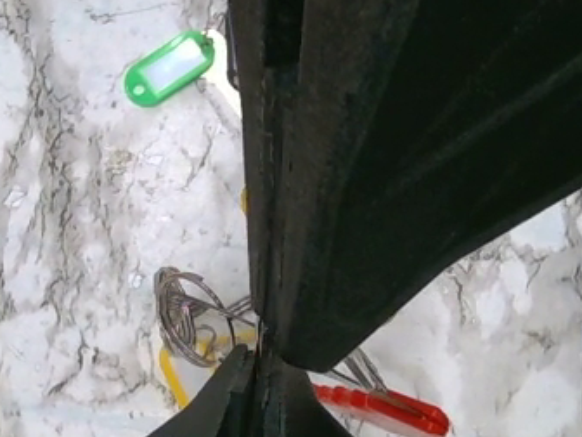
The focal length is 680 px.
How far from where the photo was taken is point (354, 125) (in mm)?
74

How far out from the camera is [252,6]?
0.268 feet

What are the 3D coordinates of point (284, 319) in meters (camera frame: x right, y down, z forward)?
(-0.001, 0.016, 0.103)

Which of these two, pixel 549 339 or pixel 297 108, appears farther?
pixel 549 339

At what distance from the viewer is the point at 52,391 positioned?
29.4 centimetres

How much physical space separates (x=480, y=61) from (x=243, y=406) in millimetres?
61

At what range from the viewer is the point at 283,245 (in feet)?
0.32

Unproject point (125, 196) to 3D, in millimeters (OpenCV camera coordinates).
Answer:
(-77, -10, 320)

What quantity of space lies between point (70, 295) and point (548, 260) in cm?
22.6

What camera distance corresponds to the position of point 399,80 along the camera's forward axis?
0.251 ft

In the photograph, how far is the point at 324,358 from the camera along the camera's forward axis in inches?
4.30

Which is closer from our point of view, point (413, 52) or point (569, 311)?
point (413, 52)

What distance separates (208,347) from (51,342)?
70 mm

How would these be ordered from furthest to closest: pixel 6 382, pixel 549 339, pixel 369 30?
pixel 549 339 → pixel 6 382 → pixel 369 30

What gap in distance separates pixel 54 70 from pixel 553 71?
297 mm

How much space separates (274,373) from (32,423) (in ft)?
0.69

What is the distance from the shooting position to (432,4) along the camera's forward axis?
0.238 ft

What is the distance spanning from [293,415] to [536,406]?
245mm

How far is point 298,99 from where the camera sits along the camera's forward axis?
3.17 inches

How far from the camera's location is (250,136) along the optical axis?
0.10m

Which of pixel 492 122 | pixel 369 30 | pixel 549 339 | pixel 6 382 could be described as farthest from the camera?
pixel 549 339

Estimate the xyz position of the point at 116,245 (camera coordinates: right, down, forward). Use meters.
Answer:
(-0.080, 0.013, 0.313)
